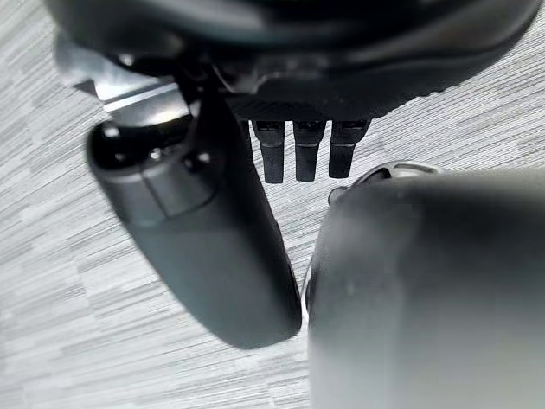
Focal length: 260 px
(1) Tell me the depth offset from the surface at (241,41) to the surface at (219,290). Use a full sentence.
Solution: With the surface at (241,41) set to zero depth, the surface at (219,290) sits at 2.1 cm.
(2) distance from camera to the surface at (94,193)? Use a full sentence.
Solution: The distance from the camera to the surface at (94,193) is 71.1 cm.
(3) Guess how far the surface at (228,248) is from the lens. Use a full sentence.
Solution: The surface at (228,248) lies at roughly 6.1 cm from the camera.
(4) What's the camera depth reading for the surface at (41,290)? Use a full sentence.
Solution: In this image, the depth of the surface at (41,290) is roughly 78.9 cm.
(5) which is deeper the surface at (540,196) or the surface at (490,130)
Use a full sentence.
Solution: Comparing the surface at (490,130) and the surface at (540,196), the more distant object is the surface at (490,130).
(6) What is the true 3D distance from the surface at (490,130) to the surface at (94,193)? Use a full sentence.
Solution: The distance separating the surface at (490,130) and the surface at (94,193) is roughly 93.1 cm.
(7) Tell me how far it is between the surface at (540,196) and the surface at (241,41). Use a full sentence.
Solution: The surface at (241,41) lies at a distance from the surface at (540,196) of about 7.6 cm.
